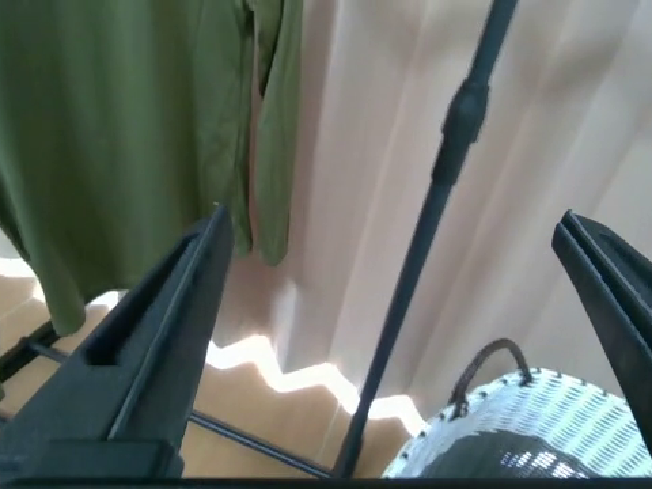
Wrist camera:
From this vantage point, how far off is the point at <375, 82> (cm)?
approximately 60.2cm
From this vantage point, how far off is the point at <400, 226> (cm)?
approximately 72.9cm
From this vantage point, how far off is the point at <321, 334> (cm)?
approximately 92.6cm
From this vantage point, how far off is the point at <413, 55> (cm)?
approximately 56.9cm
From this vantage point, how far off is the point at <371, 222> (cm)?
approximately 73.8cm
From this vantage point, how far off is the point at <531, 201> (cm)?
approximately 63.8cm
